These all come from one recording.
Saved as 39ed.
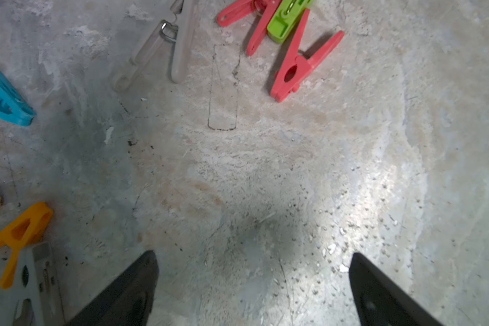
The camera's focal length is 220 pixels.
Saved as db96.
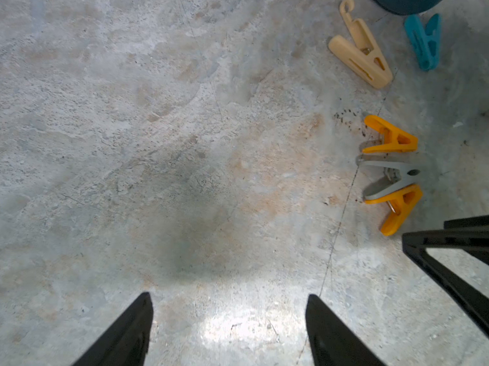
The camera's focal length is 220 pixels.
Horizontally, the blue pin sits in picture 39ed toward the left.
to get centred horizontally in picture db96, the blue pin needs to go left.
